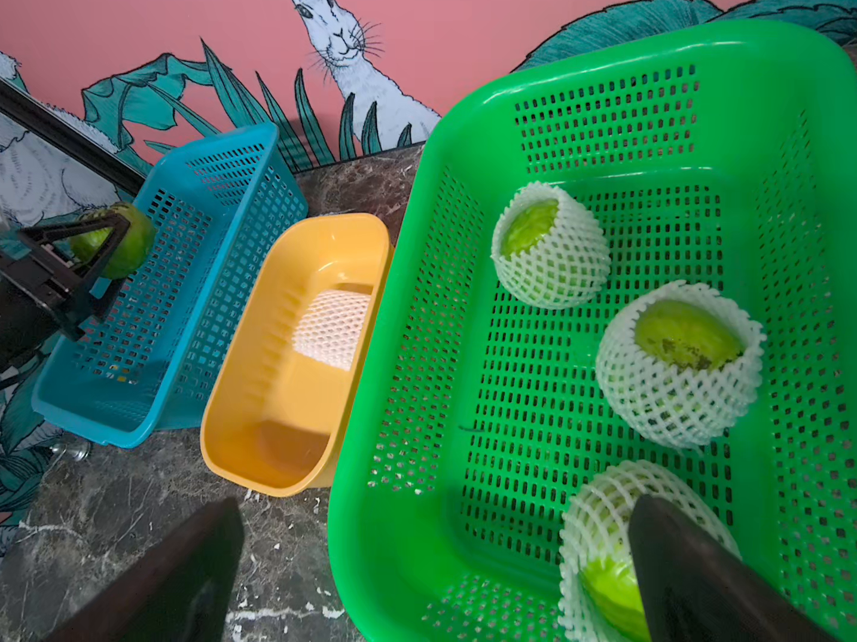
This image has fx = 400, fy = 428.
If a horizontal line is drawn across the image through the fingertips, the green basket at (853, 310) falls above it.
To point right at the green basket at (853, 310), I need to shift 18.4 cm right and 0.3 cm up.
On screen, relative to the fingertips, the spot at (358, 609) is lower.
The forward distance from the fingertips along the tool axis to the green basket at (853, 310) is 9.3 cm.
